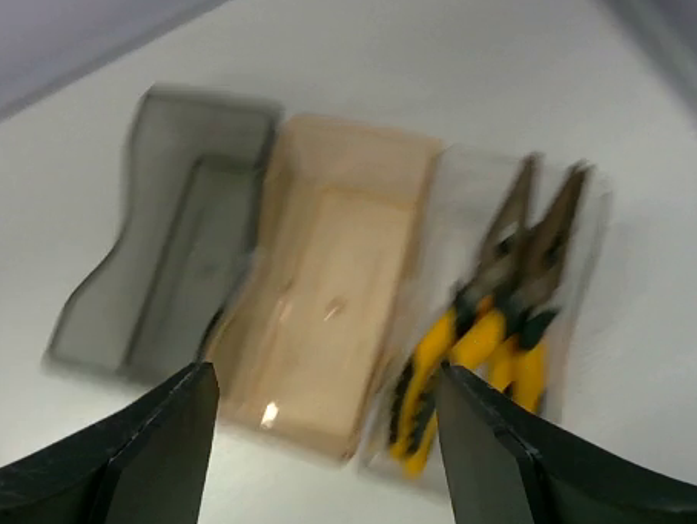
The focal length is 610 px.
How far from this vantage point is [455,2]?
40.3 cm

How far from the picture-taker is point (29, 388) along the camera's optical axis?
35.3cm

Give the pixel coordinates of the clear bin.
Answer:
(590, 242)

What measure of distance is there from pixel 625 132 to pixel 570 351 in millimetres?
134

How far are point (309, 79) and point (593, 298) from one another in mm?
221

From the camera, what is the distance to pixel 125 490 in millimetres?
83

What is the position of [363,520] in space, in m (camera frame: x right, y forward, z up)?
(0.008, 0.308, -0.134)

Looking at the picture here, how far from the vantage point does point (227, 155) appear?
15.12 inches

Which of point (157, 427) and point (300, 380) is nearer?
point (157, 427)

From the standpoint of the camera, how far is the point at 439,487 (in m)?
0.309

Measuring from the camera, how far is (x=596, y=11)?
0.389m

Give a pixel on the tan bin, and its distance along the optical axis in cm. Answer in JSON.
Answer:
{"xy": [336, 255], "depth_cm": 35.5}

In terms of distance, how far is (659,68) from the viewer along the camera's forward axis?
37.7 centimetres

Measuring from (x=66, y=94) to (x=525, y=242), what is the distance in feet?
1.079

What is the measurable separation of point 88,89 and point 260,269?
0.208 m

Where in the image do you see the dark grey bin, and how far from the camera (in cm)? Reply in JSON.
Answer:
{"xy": [168, 249], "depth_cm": 36.9}

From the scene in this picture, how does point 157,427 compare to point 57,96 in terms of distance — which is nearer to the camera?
point 157,427

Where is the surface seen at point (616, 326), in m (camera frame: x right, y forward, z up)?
(0.142, 0.325, -0.035)

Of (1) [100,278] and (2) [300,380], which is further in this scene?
(2) [300,380]

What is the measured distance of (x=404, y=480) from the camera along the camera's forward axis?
0.312m
